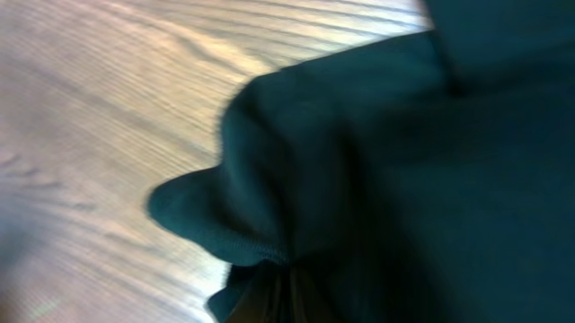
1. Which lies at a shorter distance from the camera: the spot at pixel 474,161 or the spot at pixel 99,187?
the spot at pixel 474,161
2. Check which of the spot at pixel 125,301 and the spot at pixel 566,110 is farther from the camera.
the spot at pixel 125,301
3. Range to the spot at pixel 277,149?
178 mm
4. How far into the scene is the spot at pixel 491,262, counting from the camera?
145 mm
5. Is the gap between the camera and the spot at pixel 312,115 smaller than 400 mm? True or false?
true
